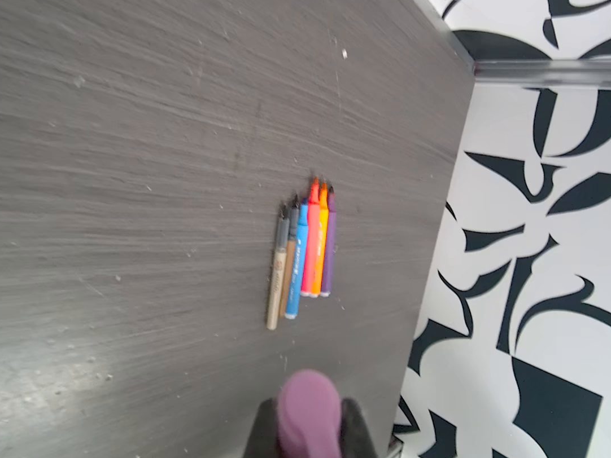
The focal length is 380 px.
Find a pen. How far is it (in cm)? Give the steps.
Position in the image: (282, 222)
Edges: (272, 329), (285, 204)
Size in the image = sqrt((285 - 272)^2 + (329 - 204)^2) = 126 px
Physical size: about 12.3 cm
Depth = focal length * physical size / size in the image = 380 * 12.3 / 126 = 37.1 cm
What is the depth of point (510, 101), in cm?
70.2
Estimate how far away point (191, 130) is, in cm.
28.7
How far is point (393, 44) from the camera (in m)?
0.468
